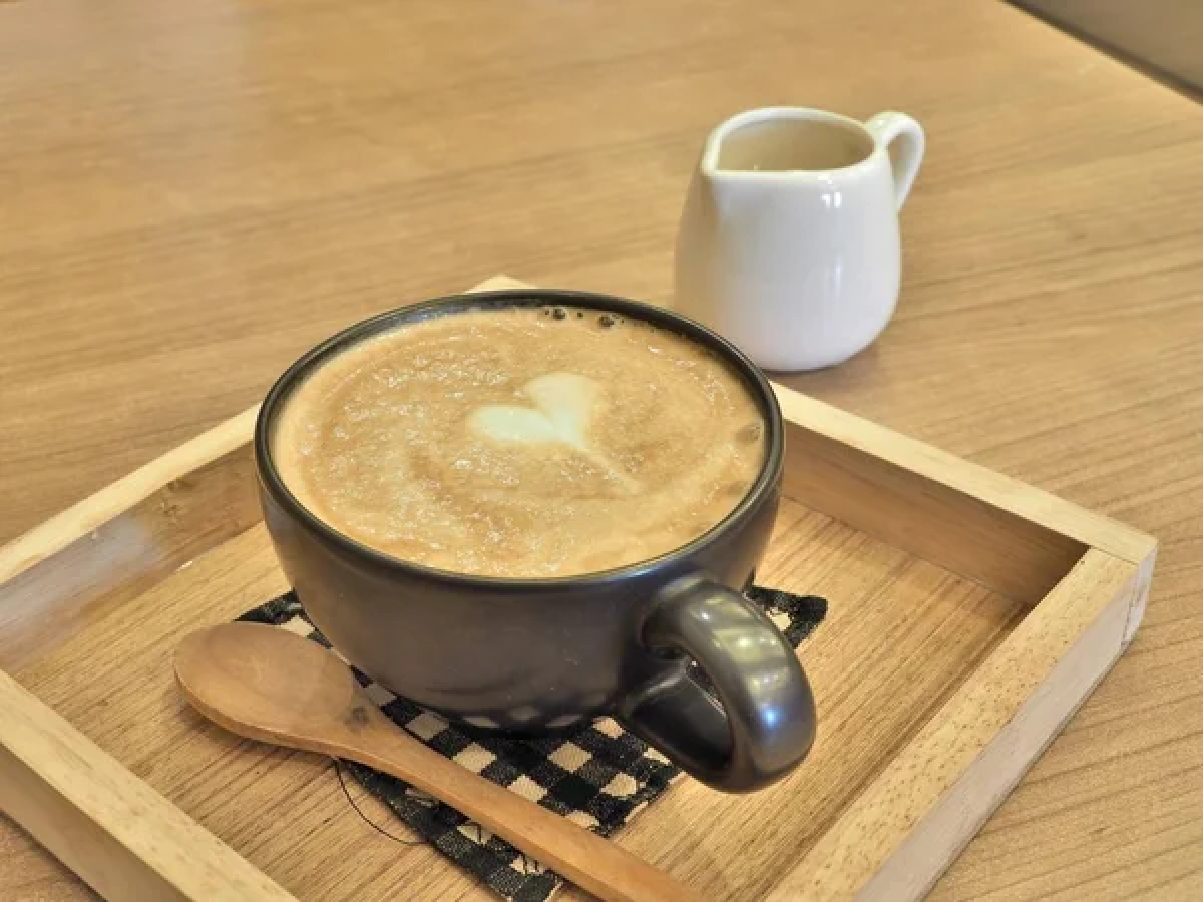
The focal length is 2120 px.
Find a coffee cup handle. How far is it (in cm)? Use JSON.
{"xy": [740, 686], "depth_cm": 37.8}
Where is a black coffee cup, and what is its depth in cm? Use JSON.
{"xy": [568, 616], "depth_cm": 39.7}
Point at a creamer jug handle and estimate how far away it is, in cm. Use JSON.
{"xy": [903, 151], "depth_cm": 61.0}
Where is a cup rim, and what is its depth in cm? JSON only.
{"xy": [522, 301], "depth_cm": 48.6}
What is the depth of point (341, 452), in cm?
44.1
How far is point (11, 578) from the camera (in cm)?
46.6
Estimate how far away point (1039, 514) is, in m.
0.48
